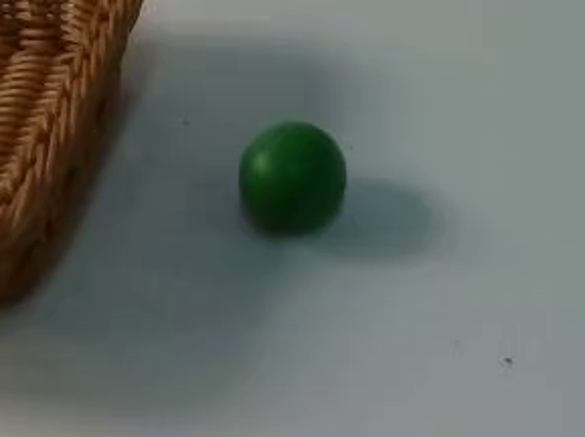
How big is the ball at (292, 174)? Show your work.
Actual size ≈ 4.7 cm
Edges: (292, 122), (292, 237)
Size in the image = 237 − 122 = 115 px
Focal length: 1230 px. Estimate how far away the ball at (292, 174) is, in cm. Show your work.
Distance = focal length × actual size ÷ size in the image = 1230 × 4.7 ÷ 115 = 50.3 cm
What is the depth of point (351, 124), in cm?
55.2
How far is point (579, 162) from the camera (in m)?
0.529
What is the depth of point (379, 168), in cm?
53.4
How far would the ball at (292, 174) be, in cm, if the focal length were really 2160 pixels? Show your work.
Distance = focal length × actual size ÷ size in the image = 2160 × 4.7 ÷ 115 = 88.3 cm
